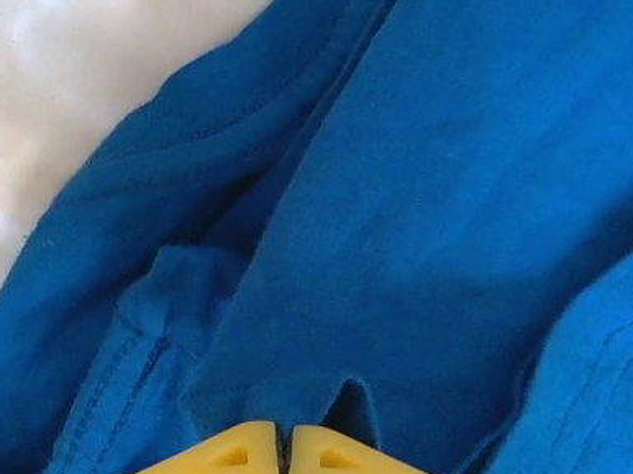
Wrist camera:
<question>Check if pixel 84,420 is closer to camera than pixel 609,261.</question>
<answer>Yes</answer>
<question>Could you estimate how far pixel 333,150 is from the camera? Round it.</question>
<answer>Around 13cm</answer>
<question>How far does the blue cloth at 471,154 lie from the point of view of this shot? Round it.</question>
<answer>Around 14cm</answer>
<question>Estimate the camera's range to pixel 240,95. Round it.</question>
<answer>Around 14cm</answer>
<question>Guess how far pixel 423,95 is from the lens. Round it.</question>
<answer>Around 13cm</answer>
